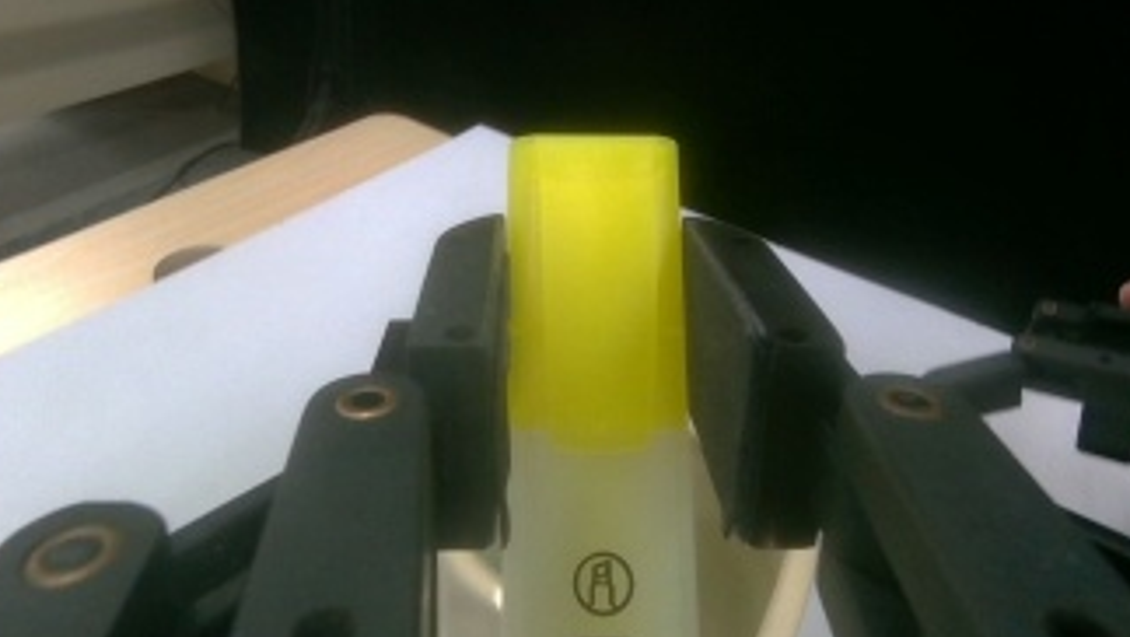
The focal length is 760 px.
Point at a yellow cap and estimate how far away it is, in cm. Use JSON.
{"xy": [596, 197], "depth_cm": 9.0}
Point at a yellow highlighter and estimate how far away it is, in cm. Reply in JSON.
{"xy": [599, 544], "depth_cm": 8.2}
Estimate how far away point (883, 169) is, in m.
0.81
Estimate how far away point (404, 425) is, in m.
0.07
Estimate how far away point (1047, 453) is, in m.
0.37
